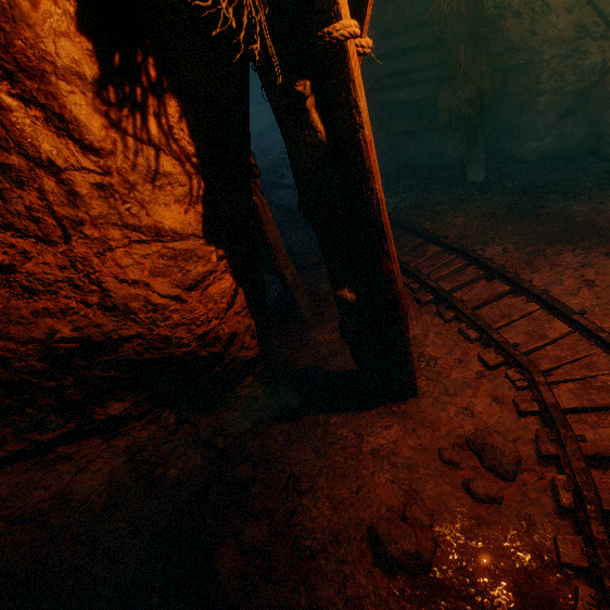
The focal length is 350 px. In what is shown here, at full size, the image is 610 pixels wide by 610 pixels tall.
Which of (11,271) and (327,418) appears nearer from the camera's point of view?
(11,271)

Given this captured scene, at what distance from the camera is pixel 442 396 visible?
338cm

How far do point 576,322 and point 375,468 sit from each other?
2395 mm

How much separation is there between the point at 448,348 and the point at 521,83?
15.4 ft

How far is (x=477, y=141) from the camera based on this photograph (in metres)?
6.01

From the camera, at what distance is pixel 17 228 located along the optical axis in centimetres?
165

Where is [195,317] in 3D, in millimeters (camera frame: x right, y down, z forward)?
(-761, 92, 2393)

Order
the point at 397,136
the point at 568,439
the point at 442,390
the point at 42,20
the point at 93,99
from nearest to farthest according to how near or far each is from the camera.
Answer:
the point at 42,20, the point at 93,99, the point at 568,439, the point at 442,390, the point at 397,136

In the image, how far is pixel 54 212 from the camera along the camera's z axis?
1.69 metres

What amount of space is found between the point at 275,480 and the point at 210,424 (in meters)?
0.84

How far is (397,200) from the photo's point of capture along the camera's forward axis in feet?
21.8

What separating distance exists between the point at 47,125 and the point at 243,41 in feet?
3.82

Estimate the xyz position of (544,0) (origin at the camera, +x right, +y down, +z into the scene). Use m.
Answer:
(3.09, -3.93, 4.73)

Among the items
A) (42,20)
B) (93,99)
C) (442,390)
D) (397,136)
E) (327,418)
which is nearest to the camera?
(42,20)

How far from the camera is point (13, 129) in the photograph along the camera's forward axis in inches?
58.6

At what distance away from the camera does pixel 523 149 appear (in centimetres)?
627

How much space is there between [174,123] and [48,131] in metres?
0.63

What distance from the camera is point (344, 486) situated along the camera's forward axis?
2.94 m

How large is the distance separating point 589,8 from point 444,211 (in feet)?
9.25

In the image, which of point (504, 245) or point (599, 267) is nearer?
point (599, 267)

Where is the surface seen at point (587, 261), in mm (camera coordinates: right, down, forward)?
(3152, -481, 3986)

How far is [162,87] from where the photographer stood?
1.85 meters
